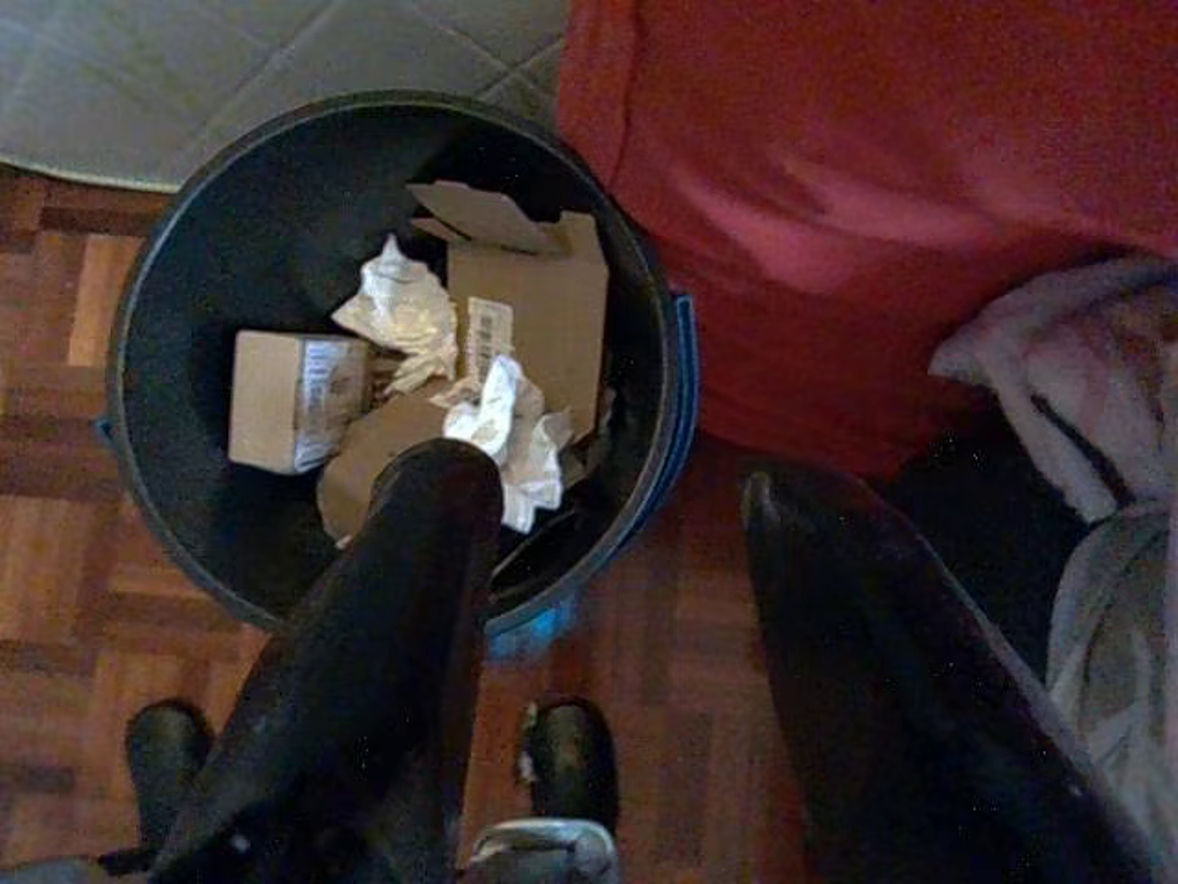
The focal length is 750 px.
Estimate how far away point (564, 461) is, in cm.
46.8
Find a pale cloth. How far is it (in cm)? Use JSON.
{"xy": [1085, 461], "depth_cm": 37.1}
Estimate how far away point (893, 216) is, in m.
0.276
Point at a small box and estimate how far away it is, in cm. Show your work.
Location: (291, 396)
Endpoints: (296, 473), (305, 335)
Apparent size = sqrt((305 - 296)**2 + (473 - 335)**2) = 138 px
Physical size ~ 8.5 cm
Distance = focal length * physical size / apparent size = 750 * 8.5 / 138 = 46.2 cm
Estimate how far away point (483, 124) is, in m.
0.387
